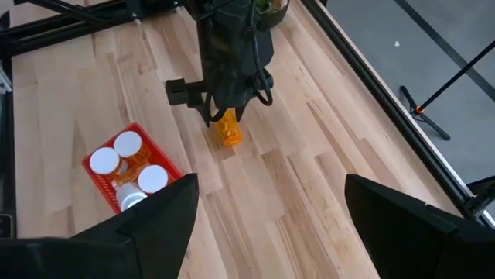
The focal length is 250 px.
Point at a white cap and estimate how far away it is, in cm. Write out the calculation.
Position in the image: (153, 175)
Edge pixels: (138, 179), (167, 179)
Size in pixels = 167 - 138 = 29 px
Actual size ~ 4.4 cm
Distance from the camera = focal length * actual size / size in pixels = 250 * 4.4 / 29 = 37.9 cm
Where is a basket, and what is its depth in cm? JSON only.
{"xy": [158, 159], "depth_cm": 42.2}
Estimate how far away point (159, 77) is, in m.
0.564
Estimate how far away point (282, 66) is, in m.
0.572
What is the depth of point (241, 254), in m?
0.413
